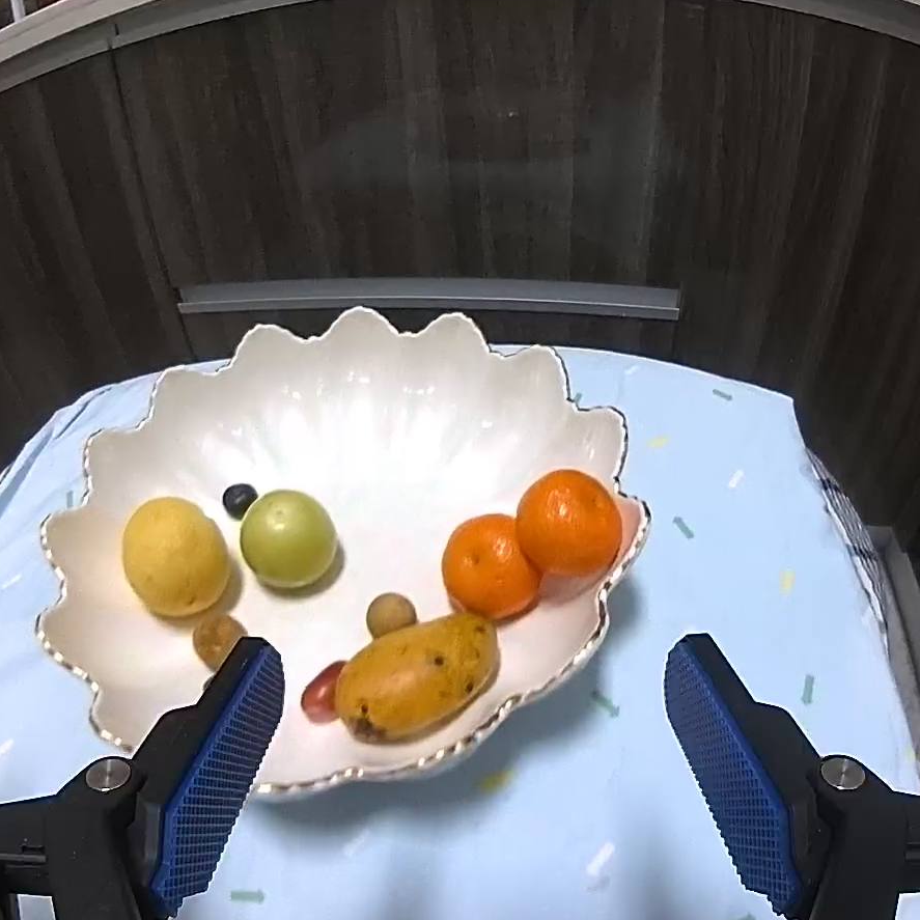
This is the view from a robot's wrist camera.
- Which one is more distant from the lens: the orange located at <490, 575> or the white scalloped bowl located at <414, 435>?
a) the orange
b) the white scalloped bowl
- b
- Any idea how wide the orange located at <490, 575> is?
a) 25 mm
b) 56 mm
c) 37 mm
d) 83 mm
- c
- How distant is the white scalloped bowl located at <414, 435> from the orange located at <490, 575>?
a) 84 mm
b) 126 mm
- b
